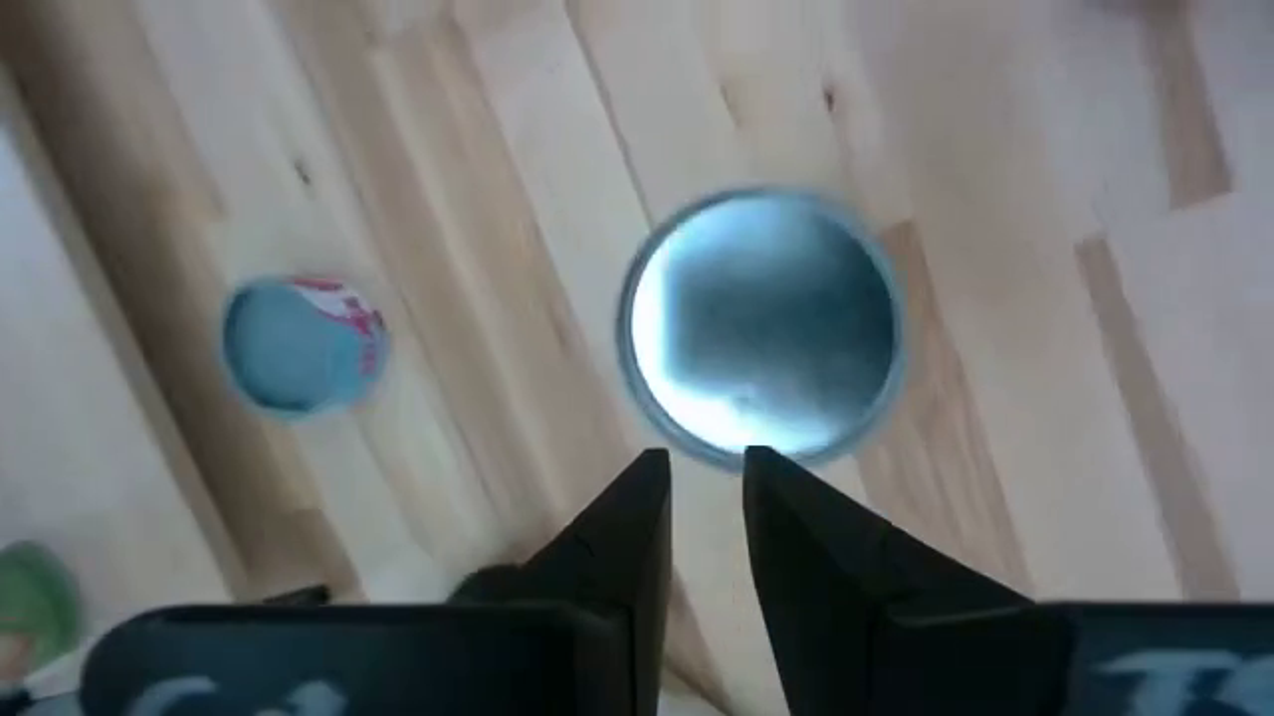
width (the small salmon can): 73 millimeters
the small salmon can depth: 282 millimeters
